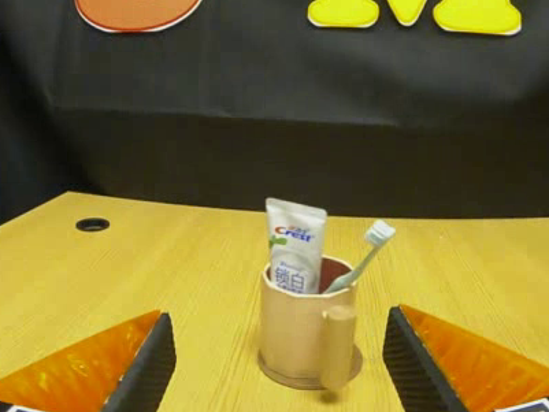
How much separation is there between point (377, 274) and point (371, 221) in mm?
176

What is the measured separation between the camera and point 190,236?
644mm

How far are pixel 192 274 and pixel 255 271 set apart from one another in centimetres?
8.0

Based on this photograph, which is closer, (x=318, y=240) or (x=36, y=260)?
(x=318, y=240)

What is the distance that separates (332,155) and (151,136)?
30.3 cm

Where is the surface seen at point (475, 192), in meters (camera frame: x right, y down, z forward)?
(0.334, -0.017, 0.677)

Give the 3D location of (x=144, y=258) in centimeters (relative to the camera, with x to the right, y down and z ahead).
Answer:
(-17.3, 8.3, 56.8)

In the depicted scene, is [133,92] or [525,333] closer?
[525,333]

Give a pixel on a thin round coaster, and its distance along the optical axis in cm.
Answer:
[288,381], 35.3 cm

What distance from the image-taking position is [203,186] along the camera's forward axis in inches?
28.80

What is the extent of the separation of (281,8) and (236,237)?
0.406 m

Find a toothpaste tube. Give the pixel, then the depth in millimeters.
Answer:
(293, 242), 325 millimeters

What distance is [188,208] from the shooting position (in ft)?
2.467

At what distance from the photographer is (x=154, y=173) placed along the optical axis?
733 mm

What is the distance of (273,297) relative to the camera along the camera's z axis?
34.0 cm

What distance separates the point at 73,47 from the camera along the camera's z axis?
662mm

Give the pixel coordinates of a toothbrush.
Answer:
(364, 259)

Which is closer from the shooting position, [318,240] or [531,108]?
[318,240]

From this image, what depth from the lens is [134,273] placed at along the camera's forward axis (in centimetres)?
52.7

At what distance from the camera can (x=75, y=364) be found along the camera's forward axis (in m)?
0.111
